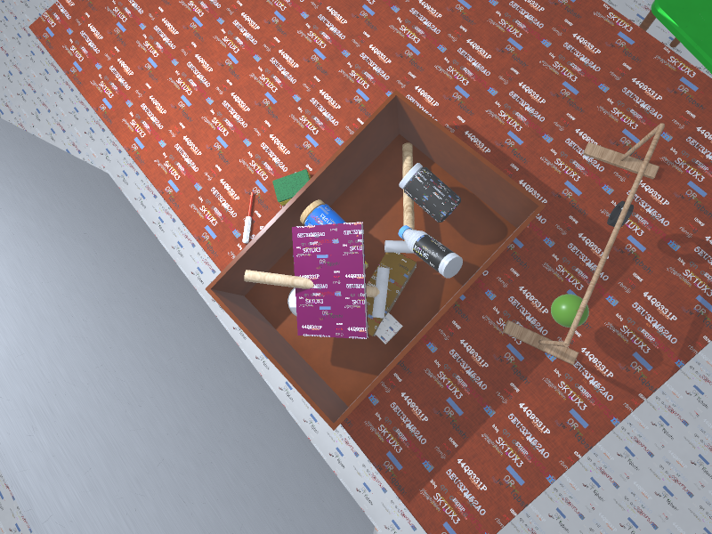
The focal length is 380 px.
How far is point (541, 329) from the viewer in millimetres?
868

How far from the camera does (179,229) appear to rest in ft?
5.89

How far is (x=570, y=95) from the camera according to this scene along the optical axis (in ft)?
3.11

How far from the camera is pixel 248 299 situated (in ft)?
3.23

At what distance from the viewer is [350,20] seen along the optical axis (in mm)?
1078

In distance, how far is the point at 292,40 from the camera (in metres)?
1.10

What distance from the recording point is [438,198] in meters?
0.82

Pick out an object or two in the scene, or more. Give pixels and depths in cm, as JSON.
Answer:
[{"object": "ball", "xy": [568, 310], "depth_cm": 73.8}, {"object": "jar", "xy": [430, 192], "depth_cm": 82.6}, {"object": "book", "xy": [331, 279], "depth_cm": 80.8}]

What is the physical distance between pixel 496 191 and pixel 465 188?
117 millimetres

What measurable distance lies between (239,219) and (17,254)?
0.55 m

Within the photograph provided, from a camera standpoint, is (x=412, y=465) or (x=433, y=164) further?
(x=433, y=164)

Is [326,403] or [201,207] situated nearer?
[326,403]

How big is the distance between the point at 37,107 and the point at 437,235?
7.655 ft

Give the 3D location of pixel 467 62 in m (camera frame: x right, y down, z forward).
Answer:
(0.292, -0.535, 1.003)

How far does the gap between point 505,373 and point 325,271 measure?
0.47 metres

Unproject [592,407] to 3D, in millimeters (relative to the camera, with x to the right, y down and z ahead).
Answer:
(510, 303, 827)

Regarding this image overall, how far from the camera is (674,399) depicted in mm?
1376
